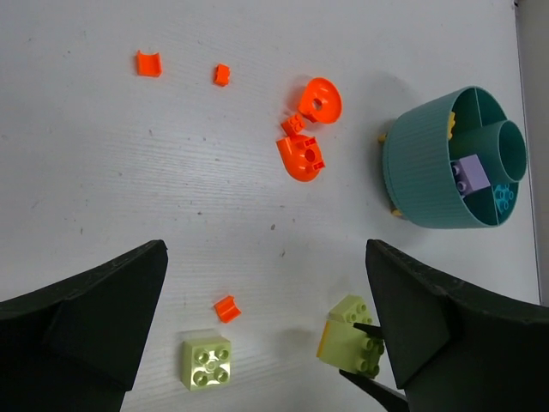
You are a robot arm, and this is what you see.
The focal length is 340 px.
Figure out the depth difference between point (x=417, y=122) and the closer point (x=454, y=356)
[millimeters] Answer: 265 mm farther.
Does point (x=168, y=351) lie farther from the camera than point (x=256, y=130)? Answer: No.
Would you say point (x=105, y=33) is behind point (x=274, y=160), depth-wise, from the camera's view? Answer: No.
Estimate depth: point (x=215, y=221). [millimeters] Answer: About 280 mm.
In three-dimensional space, how far apart are point (x=168, y=351) and point (x=256, y=130), in millimeters? Answer: I'd say 199 mm.
How far would I have to move to get from point (x=215, y=221) to point (x=274, y=160) in a straight line, in millimeters? Answer: The distance is about 83 mm.
How far is point (x=105, y=33) located from point (x=417, y=122), in millimeters? Answer: I get 291 mm.
